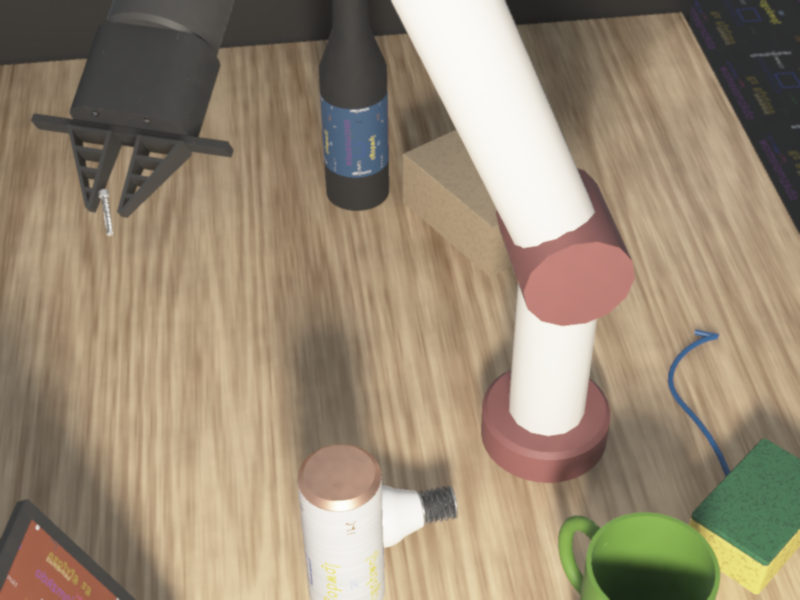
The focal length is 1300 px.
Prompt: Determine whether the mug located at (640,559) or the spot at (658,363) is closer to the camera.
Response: the mug located at (640,559)

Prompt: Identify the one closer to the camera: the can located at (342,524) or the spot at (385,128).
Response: the can located at (342,524)

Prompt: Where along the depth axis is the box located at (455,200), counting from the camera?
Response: 1.133 m

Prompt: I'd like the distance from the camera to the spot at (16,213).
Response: 1.210 m

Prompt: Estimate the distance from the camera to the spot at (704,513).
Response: 0.907 m

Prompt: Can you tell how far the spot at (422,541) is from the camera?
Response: 0.941 m

